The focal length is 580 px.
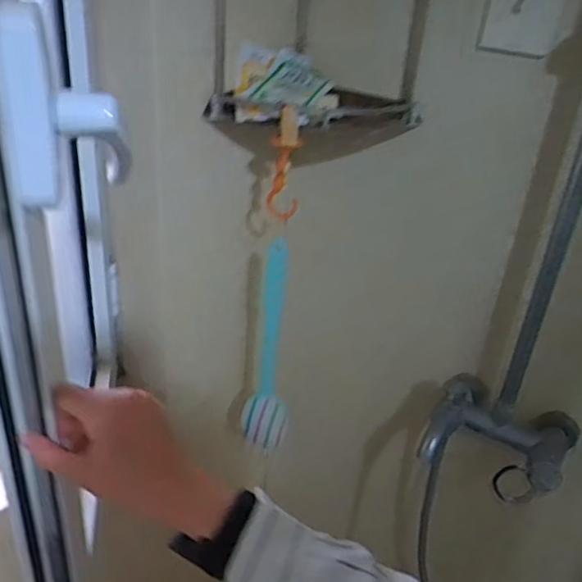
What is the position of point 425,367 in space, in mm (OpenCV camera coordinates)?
(239, 136, 1035)

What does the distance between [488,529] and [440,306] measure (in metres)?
0.397

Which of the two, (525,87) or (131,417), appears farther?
(525,87)

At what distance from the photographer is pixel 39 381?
42.1 centimetres

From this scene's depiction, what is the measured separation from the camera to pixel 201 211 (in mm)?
905

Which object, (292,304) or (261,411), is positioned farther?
(292,304)

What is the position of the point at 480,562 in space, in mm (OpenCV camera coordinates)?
(334, 478, 1028)

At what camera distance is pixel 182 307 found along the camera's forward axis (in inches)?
37.05

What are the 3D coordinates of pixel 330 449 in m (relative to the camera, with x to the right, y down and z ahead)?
(0.085, 0.341, 1.254)

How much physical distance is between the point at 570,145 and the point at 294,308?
0.605 m

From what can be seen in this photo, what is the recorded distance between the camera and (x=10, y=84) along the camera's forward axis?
0.325 metres

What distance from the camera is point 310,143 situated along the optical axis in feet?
3.349

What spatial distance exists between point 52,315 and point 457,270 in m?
0.619

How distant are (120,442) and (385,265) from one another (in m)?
0.653

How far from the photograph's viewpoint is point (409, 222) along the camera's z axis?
3.020 feet

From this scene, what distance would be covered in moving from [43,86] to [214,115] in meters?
0.514

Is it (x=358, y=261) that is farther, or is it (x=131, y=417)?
(x=358, y=261)

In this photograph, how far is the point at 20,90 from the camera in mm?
327

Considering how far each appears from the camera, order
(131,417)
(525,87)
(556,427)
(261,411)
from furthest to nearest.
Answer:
(261,411)
(556,427)
(525,87)
(131,417)

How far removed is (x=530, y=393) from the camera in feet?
3.637

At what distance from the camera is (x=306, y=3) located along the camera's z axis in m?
0.931

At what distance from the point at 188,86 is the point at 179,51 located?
46mm

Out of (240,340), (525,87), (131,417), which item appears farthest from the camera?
(240,340)
